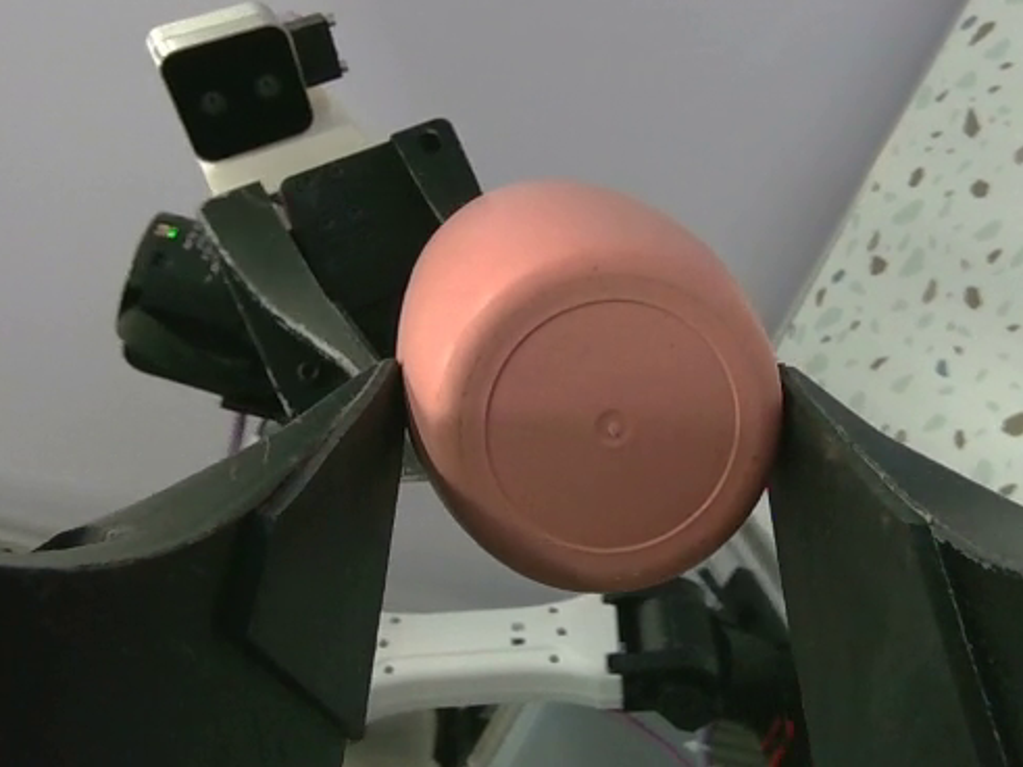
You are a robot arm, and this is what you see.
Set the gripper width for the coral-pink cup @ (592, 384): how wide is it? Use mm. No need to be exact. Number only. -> 53
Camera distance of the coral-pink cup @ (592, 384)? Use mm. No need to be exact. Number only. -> 117
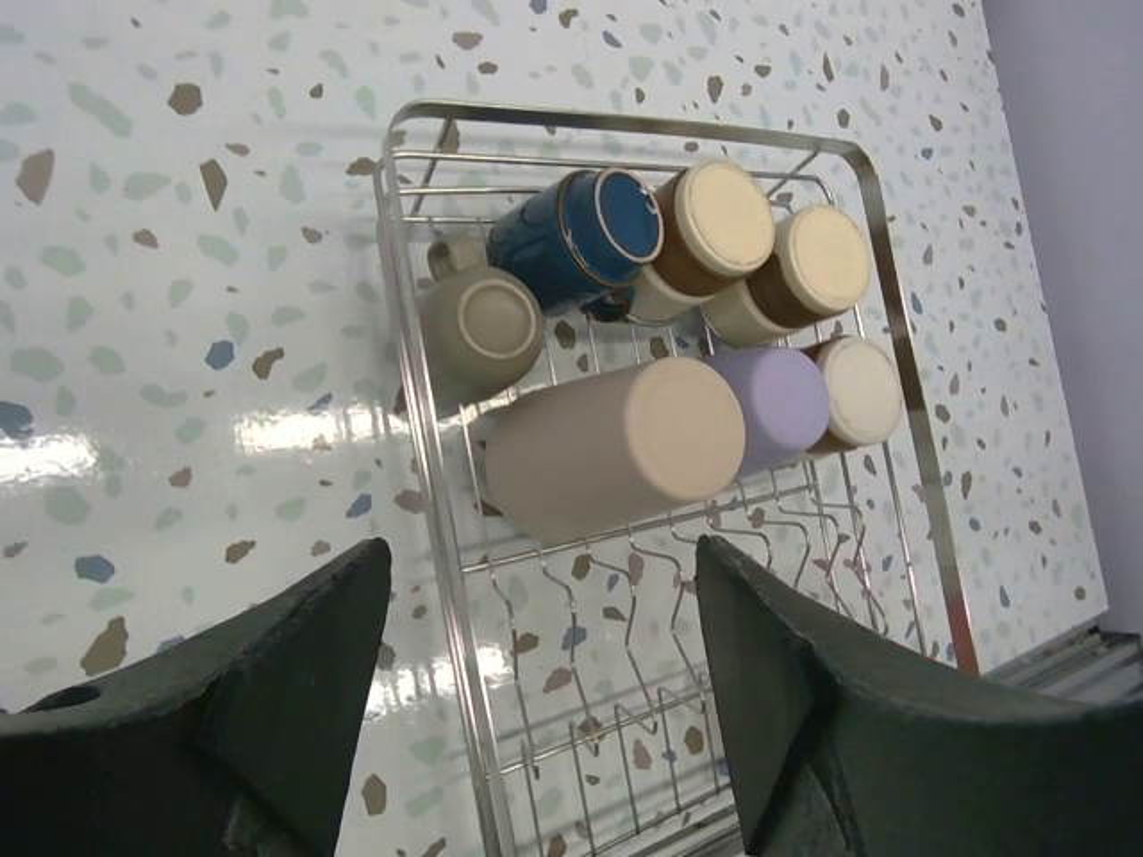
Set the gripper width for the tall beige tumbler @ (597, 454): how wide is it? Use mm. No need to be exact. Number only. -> 64
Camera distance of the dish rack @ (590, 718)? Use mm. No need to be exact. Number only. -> 419
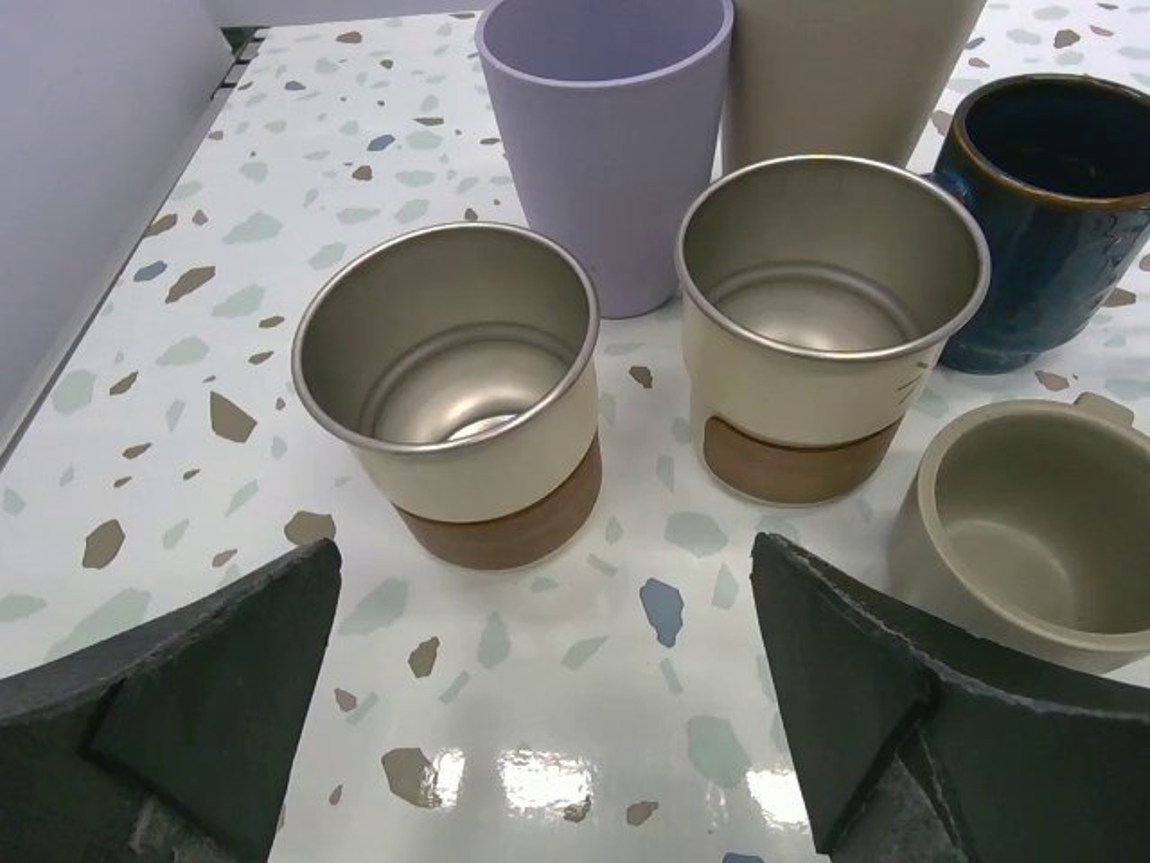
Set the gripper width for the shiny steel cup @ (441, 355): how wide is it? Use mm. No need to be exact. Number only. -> 72
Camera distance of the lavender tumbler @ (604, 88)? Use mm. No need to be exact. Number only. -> 189
